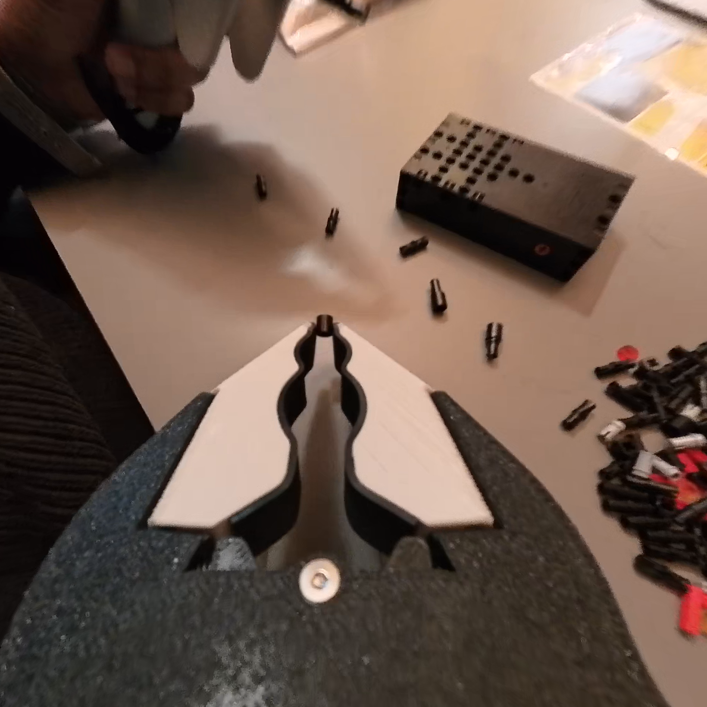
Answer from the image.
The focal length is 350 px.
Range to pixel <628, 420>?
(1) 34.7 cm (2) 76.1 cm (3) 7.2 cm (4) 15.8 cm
(4)
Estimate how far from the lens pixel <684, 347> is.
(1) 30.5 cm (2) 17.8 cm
(2)
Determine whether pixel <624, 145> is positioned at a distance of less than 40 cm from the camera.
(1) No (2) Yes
(2)
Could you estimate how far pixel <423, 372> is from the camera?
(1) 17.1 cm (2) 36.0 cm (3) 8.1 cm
(1)
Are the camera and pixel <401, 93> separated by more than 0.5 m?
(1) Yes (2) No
(2)
